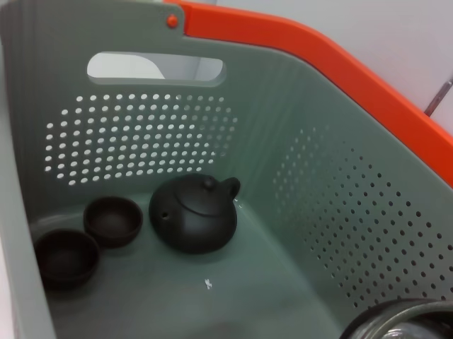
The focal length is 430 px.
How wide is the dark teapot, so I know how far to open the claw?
3.1 in
